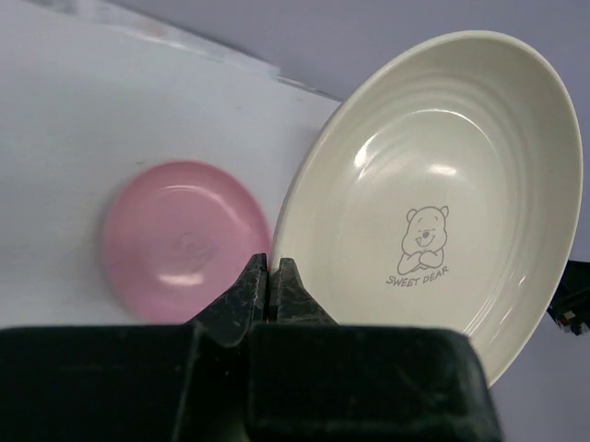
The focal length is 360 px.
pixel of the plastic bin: Can't see any plastic bin
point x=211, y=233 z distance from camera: 43.3 cm
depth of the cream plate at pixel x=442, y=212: 18.4 cm
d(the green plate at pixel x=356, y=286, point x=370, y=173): Not in frame
